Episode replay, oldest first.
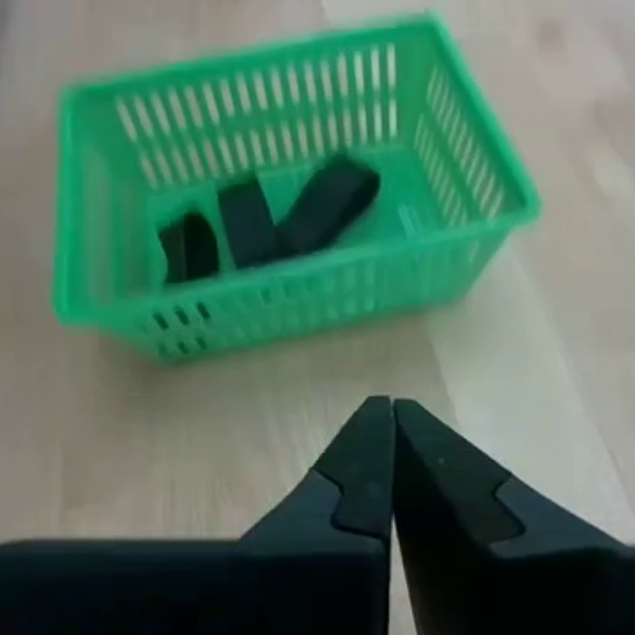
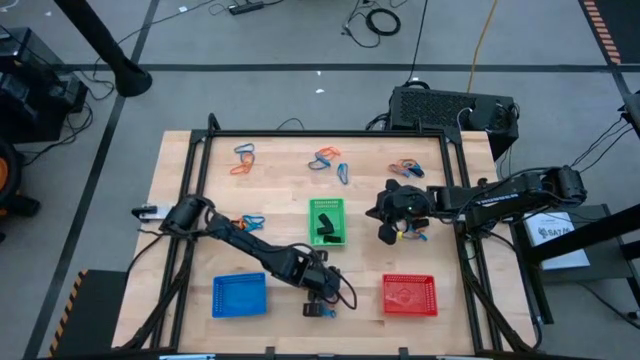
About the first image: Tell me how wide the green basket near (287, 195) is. Approx. 5.9 inches.
